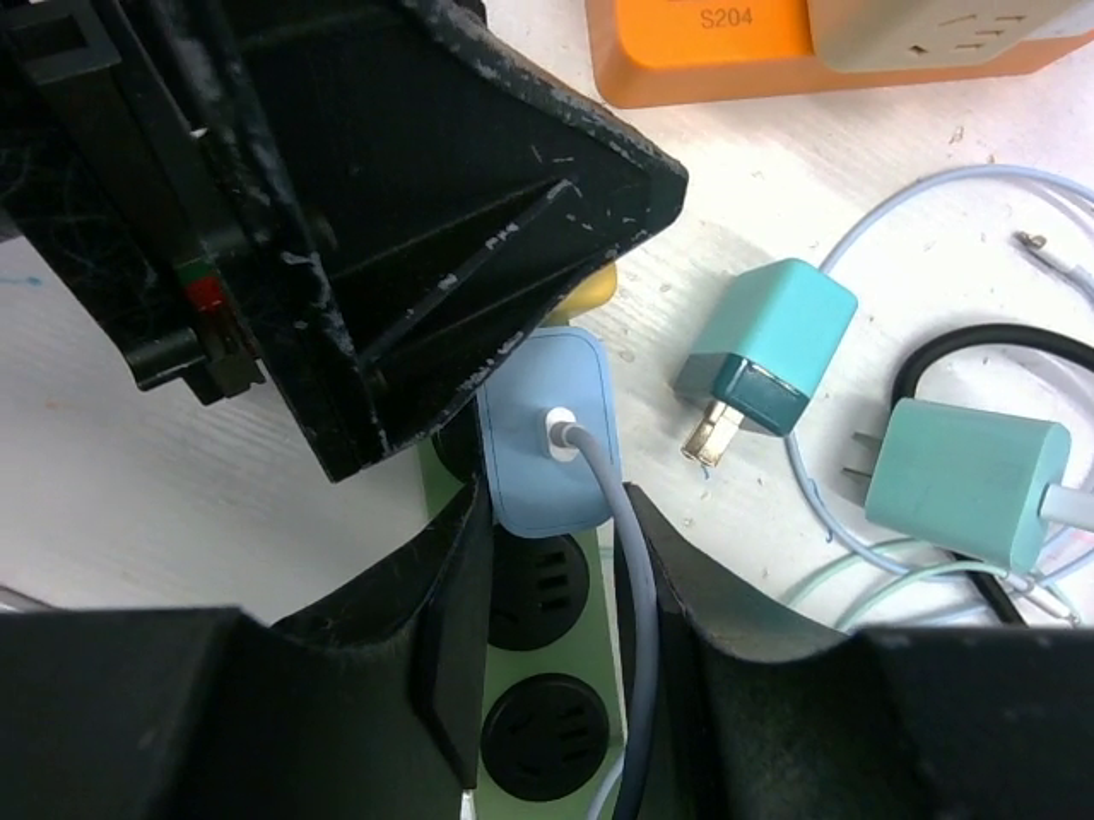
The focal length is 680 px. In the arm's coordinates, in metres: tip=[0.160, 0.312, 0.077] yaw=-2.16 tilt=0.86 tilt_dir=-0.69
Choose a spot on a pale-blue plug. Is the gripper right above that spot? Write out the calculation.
Pale-blue plug: pixel (544, 427)
Spot straight below the gripper: (554, 501)
Offset right in the picture ≈ -0.004 m
Offset up in the picture ≈ 0.017 m
Picture right, in the arm's axes = (cos(yaw), sin(yaw)) = (cos(-2.16), sin(-2.16)) = (-0.556, -0.831)
Picture up, in the arm's axes = (-sin(yaw), cos(yaw)) = (0.831, -0.556)
Move = offset right × picture right + offset up × picture up = -0.004 × (-0.556, -0.831) + 0.017 × (0.831, -0.556) = (0.016, -0.006) m
New position = tip + move = (0.160, 0.312) + (0.016, -0.006) = (0.176, 0.306) m
Distance to move = √(0.016² + (-0.006)²) = 0.017 m
Lined up (within 0.02 m)? 0.017 < 0.02, so yes
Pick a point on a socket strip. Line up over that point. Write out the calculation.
Socket strip: pixel (544, 675)
Spot straight below the gripper: (554, 501)
Offset right in the picture ≈ 0.001 m
Offset up in the picture ≈ -0.054 m
Picture right, in the arm's axes = (cos(yaw), sin(yaw)) = (cos(-2.16), sin(-2.16)) = (-0.556, -0.831)
Picture up, in the arm's axes = (-sin(yaw), cos(yaw)) = (0.831, -0.556)
Move = offset right × picture right + offset up × picture up = 0.001 × (-0.556, -0.831) + (-0.054) × (0.831, -0.556) = (-0.045, 0.029) m
New position = tip + move = (0.160, 0.312) + (-0.045, 0.029) = (0.115, 0.341) m
Distance to move = √((-0.045)² + 0.029²) = 0.054 m
Lined up before the move (within 0.02 m)? 0.054 ≥ 0.02, so no
